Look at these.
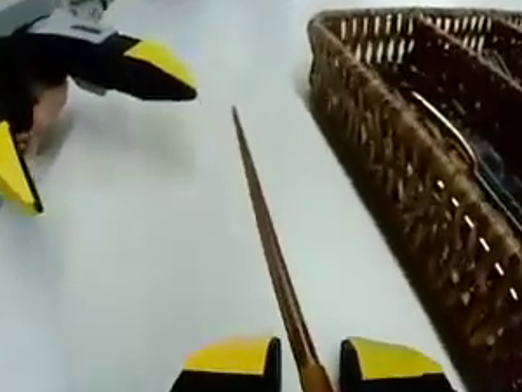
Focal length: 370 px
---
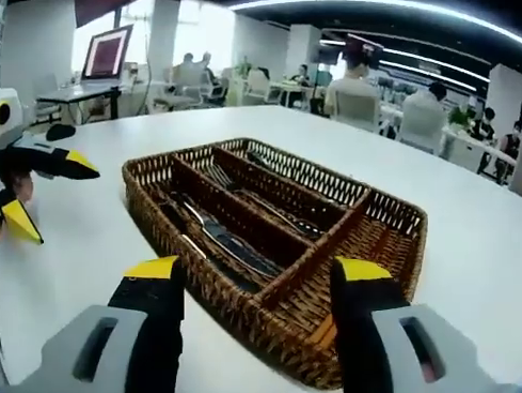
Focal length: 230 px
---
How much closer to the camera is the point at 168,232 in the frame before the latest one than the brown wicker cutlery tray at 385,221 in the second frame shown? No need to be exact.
12 cm
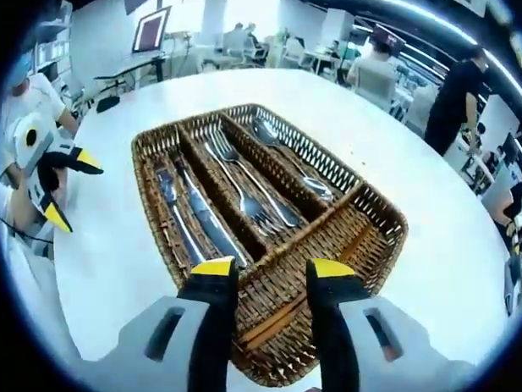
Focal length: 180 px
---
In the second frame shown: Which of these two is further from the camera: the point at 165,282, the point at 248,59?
The point at 248,59
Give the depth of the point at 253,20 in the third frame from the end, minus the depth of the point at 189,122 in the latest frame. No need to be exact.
11 cm
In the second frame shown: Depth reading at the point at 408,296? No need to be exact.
Roughly 14 cm
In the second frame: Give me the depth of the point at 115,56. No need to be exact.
Roughly 60 cm
